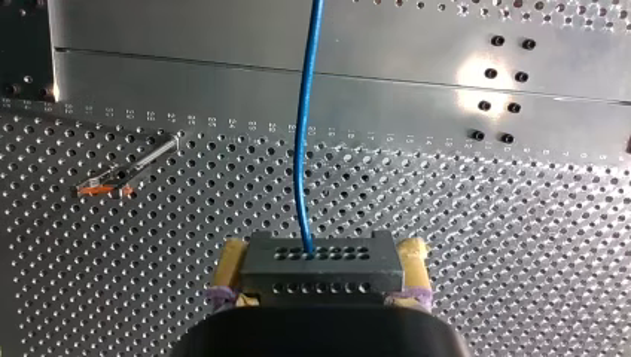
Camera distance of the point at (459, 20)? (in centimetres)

Roughly 41.8 centimetres

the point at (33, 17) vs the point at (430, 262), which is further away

The point at (430, 262)

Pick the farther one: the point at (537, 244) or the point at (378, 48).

The point at (537, 244)

